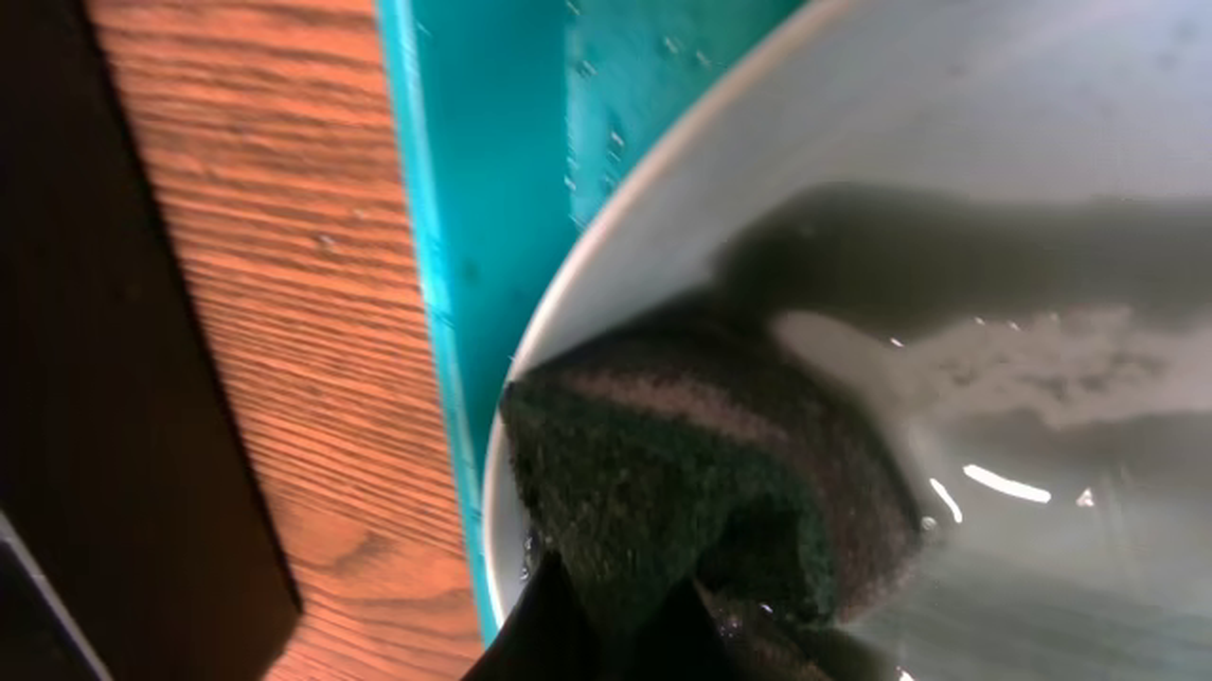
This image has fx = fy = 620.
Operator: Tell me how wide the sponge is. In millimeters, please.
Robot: 39 millimetres
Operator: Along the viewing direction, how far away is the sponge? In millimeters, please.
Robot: 69 millimetres
